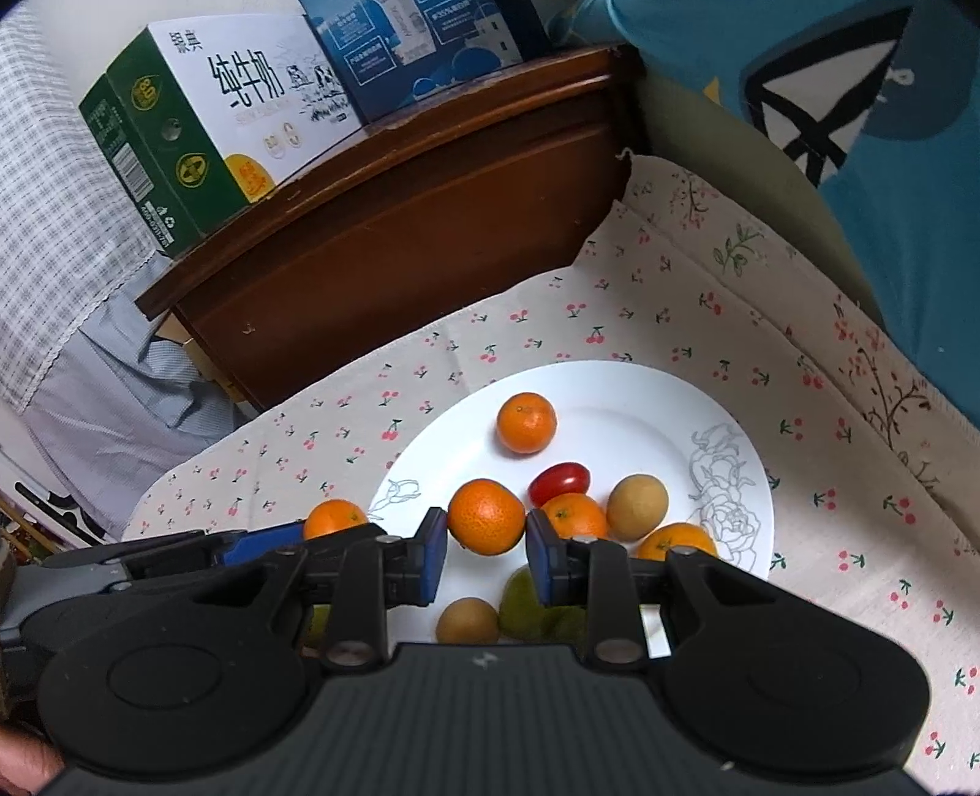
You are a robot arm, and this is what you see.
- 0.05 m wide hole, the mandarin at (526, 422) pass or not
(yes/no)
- yes
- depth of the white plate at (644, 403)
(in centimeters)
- 23.3 cm
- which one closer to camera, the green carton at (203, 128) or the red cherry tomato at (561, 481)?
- the red cherry tomato
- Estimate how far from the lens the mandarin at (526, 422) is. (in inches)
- 9.2 in
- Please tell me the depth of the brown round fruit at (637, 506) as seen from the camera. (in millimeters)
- 179 mm
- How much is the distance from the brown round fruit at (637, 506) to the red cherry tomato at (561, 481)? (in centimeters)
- 4.0 cm
